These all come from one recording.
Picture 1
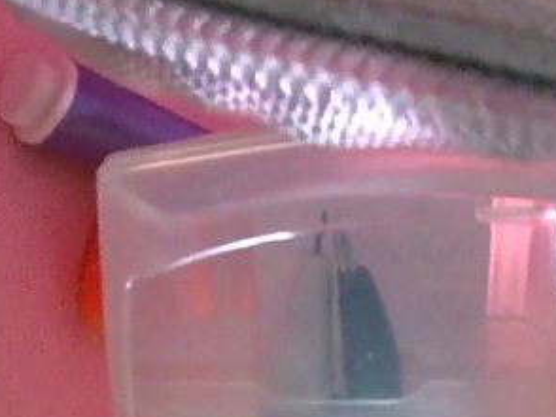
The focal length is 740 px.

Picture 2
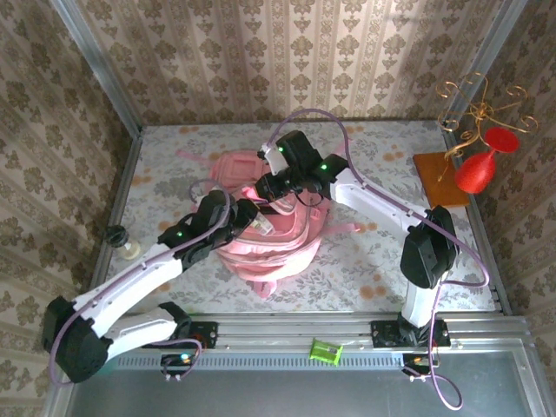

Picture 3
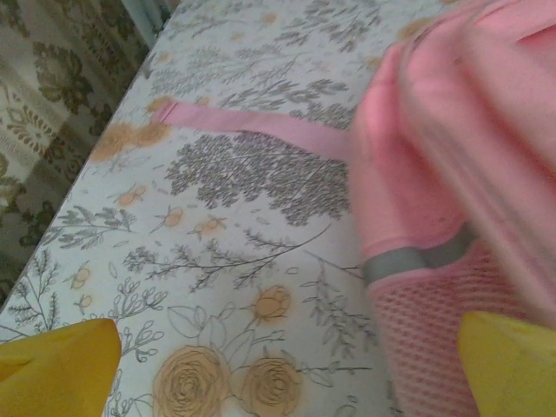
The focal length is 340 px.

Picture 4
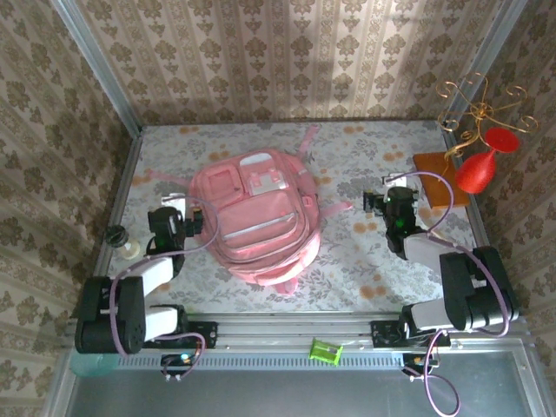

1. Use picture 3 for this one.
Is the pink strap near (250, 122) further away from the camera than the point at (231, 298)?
yes
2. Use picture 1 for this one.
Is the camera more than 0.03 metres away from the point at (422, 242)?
yes
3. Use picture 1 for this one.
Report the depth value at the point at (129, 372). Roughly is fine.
~0.07 metres
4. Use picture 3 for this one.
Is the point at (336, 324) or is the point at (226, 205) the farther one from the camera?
the point at (226, 205)
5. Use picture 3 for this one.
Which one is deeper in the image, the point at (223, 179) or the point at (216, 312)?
the point at (223, 179)
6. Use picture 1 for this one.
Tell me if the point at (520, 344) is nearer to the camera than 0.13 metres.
yes
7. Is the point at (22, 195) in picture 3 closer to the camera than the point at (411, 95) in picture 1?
no
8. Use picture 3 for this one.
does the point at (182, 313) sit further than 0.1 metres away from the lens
yes
